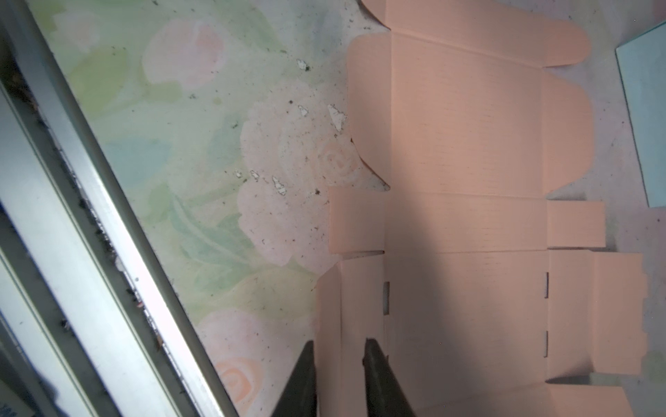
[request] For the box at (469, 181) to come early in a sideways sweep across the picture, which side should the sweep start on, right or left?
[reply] Right.
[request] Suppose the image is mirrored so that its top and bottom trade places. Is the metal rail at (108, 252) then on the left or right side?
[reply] Left.
